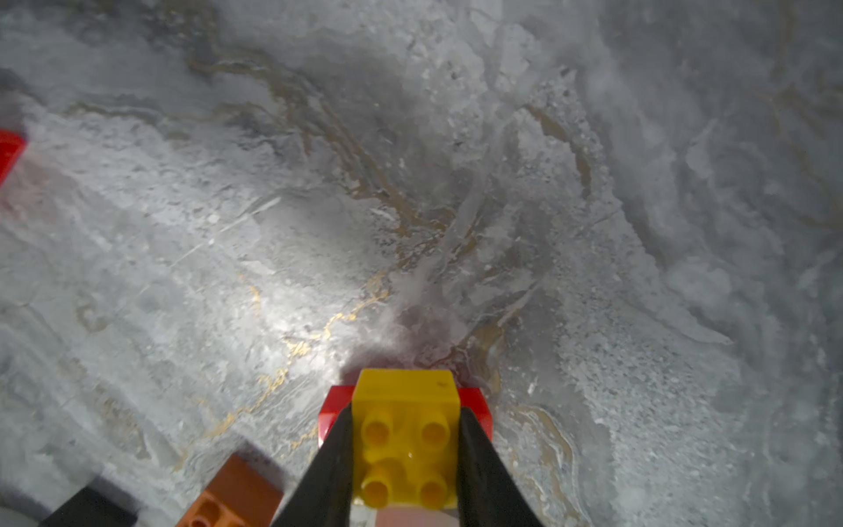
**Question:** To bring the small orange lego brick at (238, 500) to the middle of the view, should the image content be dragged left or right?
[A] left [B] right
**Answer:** [B]

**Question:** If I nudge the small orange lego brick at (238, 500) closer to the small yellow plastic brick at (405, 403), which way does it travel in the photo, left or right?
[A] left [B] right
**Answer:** [B]

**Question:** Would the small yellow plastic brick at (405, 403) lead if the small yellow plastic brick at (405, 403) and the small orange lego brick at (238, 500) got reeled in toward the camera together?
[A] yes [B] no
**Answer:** [A]

